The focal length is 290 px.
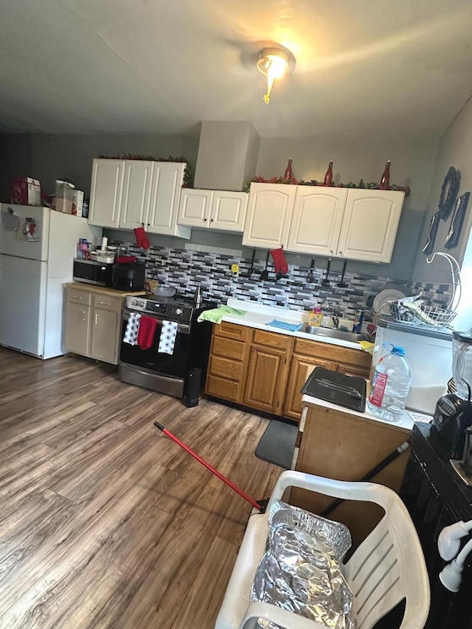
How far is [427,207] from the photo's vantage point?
2.57 metres

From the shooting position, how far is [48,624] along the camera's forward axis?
1.07m

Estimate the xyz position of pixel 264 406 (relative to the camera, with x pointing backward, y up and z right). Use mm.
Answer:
(-2690, -855, 268)

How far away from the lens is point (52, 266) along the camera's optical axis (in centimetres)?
318

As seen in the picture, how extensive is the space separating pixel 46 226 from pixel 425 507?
3.68 meters

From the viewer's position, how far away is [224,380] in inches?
110

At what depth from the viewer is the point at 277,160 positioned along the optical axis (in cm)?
302

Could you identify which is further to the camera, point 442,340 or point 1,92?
point 1,92

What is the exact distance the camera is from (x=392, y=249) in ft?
8.00

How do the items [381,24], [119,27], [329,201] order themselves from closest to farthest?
[381,24] → [119,27] → [329,201]

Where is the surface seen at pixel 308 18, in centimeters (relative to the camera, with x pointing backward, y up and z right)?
(-148, 158, 39)

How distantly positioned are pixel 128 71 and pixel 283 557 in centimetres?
313

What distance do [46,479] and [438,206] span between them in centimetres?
324

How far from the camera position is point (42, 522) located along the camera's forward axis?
1462 millimetres

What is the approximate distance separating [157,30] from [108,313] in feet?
7.92

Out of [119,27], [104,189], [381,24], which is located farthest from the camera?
[104,189]

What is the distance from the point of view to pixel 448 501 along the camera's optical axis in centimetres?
76

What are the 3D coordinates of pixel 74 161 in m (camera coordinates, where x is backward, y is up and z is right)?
(-3.79, 2.01, -2.13)

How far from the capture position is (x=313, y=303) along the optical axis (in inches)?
117

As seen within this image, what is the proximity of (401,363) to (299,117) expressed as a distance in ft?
7.59

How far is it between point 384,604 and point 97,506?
1417 millimetres

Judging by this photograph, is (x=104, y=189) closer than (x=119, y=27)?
No
